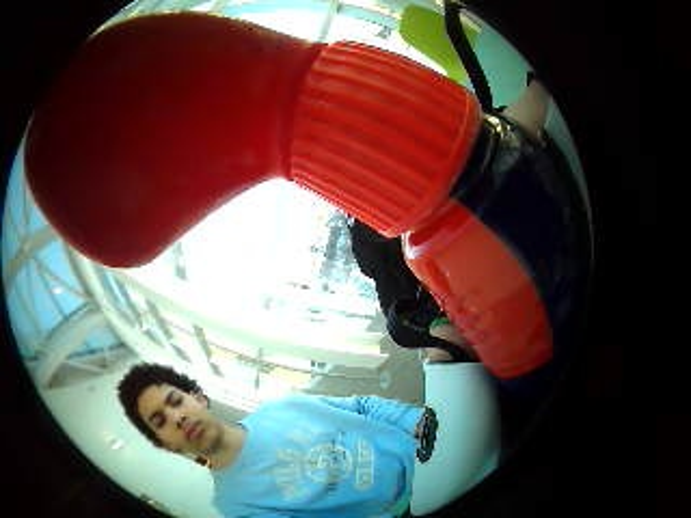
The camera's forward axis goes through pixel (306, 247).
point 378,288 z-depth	0.609 metres
